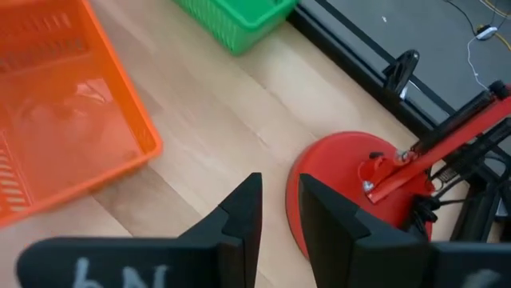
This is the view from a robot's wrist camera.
The up/down offset of the askew green basket at (238,20) from the tool axis, in the gripper frame, is 0.079 meters up.
The gap between the jaw tips and the orange basket at (78,135) is about 0.203 meters.
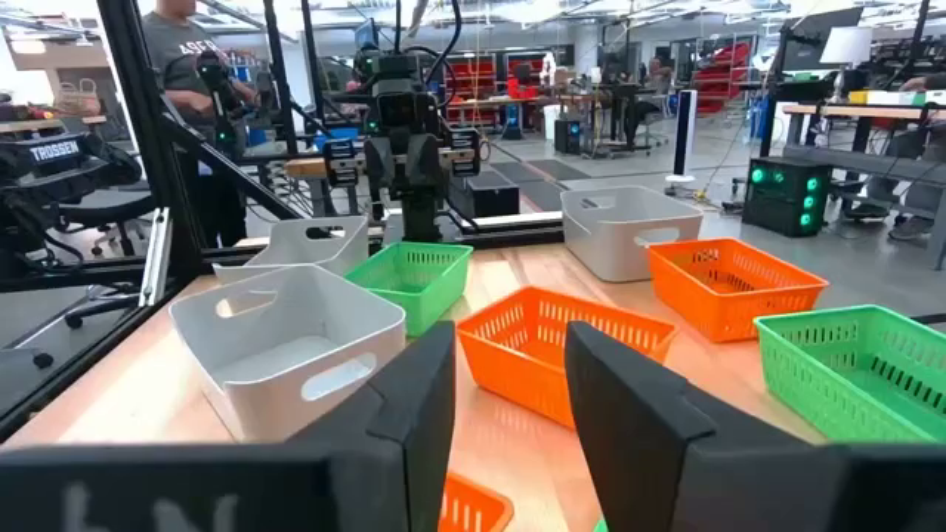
The gap between the jaw tips and the orange basket at (513,333) is about 0.362 meters.
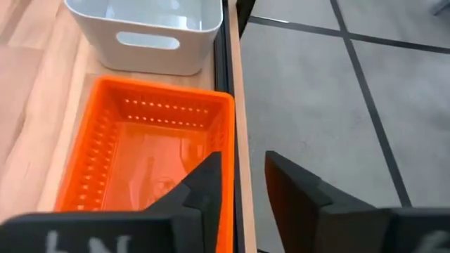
The gap between the jaw tips and the orange basket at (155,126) is about 0.162 meters.
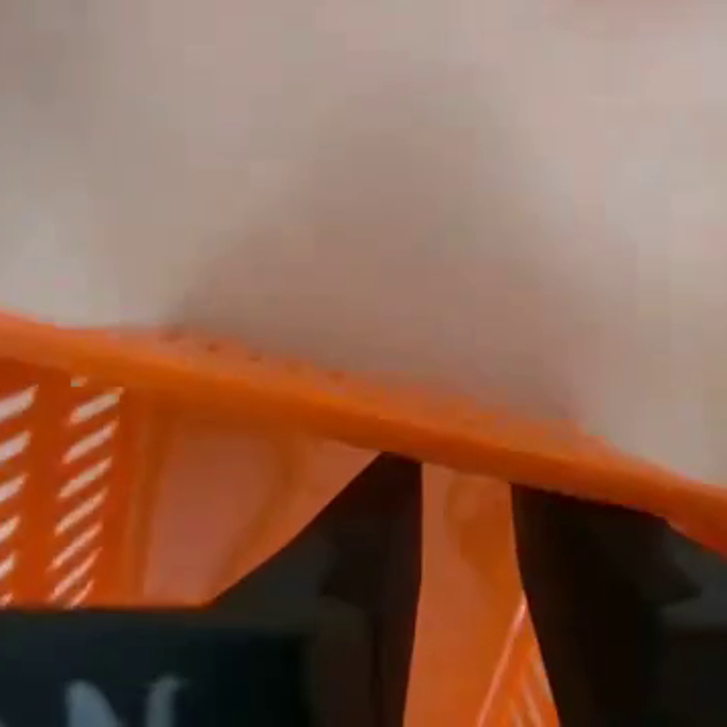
The gap between the jaw tips and the orange basket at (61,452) is about 0.072 meters.
